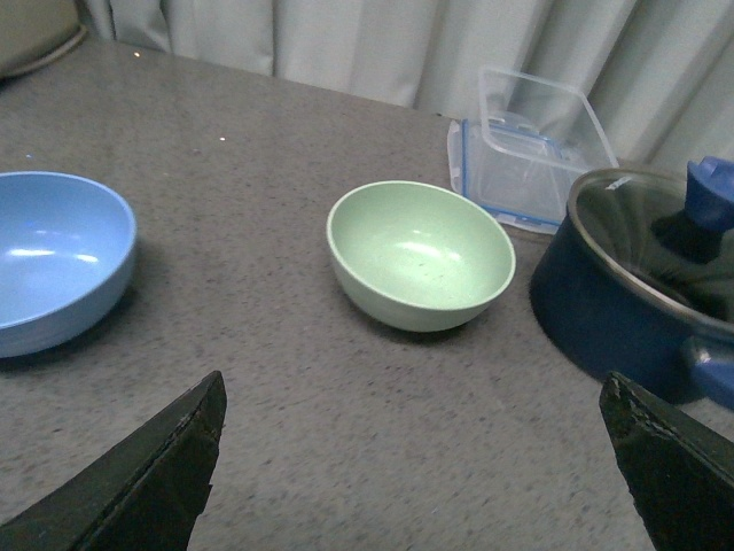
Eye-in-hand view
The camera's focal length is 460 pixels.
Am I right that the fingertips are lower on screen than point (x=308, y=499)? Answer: No.
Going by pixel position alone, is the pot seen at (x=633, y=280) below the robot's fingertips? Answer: No.
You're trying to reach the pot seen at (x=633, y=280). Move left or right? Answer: The pot? right.
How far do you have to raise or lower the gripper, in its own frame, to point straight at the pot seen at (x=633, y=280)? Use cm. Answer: For the arm to point straight at the pot seen at (x=633, y=280), its up/down shift in the gripper's frame is 7.0 centimeters down.
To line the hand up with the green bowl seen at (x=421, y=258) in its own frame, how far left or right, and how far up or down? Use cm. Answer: Shift 3.6 centimeters to the right and 10.8 centimeters down.
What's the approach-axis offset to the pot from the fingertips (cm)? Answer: It's 16.7 centimeters.
